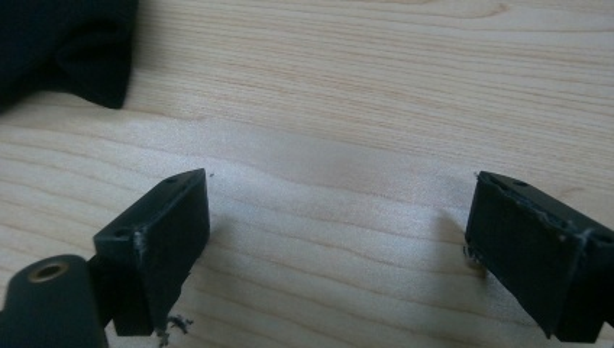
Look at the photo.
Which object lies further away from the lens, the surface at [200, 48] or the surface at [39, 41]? the surface at [200, 48]
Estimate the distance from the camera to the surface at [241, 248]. roughly 9.9 centimeters
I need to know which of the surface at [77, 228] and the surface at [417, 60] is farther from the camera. the surface at [417, 60]
